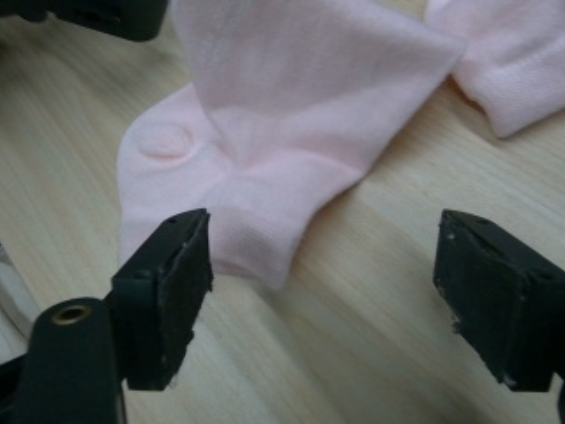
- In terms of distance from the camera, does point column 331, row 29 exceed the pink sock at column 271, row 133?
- Nope.
